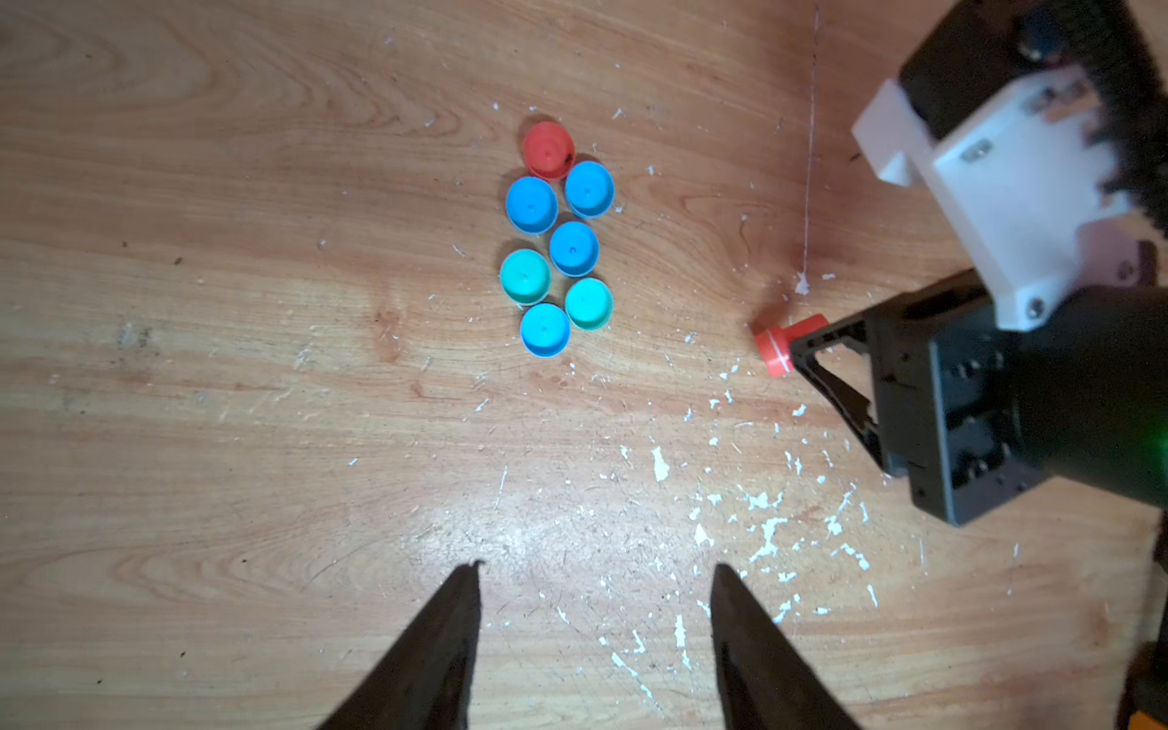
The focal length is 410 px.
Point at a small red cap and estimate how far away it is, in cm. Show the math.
Pixel: (549, 150)
Edges: (525, 139), (572, 163)
Apparent span = √((572 - 525)² + (163 - 139)²) = 53 px
True span ≈ 2.6 cm
Depth = focal length · true span / apparent span = 410 · 2.6 / 53 = 20.1 cm
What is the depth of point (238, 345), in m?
0.188
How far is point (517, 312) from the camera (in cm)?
21.8
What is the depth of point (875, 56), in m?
0.261
